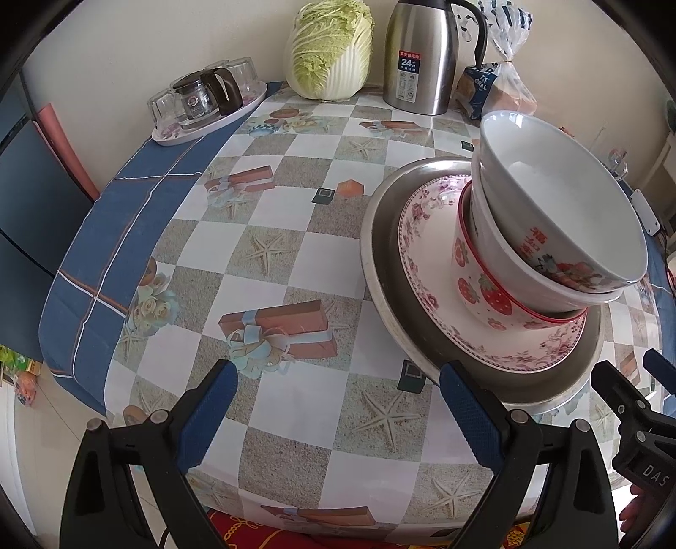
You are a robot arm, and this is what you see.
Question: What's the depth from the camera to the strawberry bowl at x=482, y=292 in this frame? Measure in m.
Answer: Estimated at 0.129 metres.

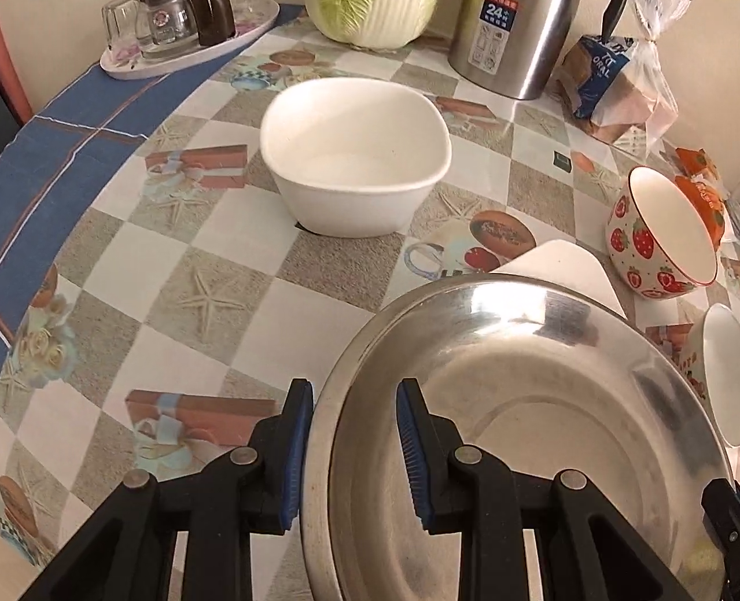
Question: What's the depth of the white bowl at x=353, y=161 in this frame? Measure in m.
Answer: Estimated at 0.255 metres.

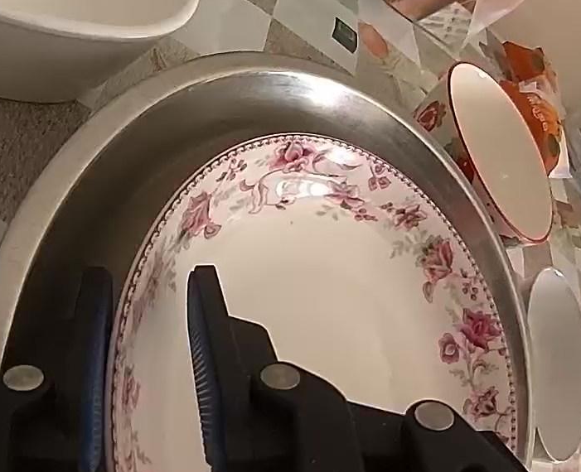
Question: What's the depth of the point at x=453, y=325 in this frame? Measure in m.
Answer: Estimated at 0.216 metres.

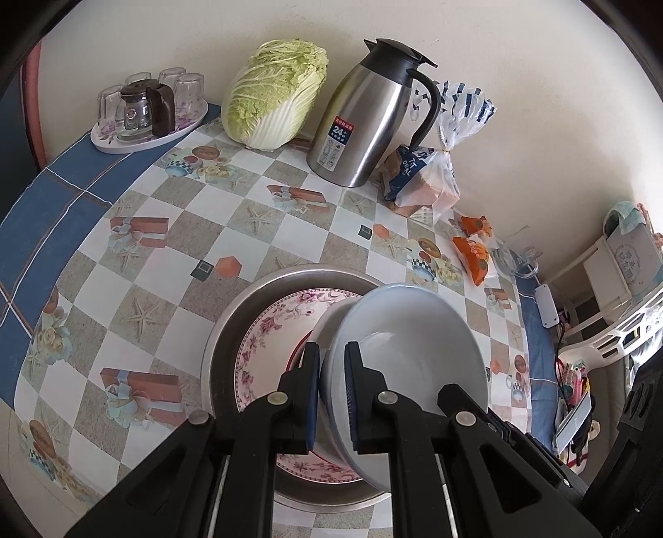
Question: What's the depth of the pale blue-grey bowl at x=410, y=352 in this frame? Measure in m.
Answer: Estimated at 0.148 metres.

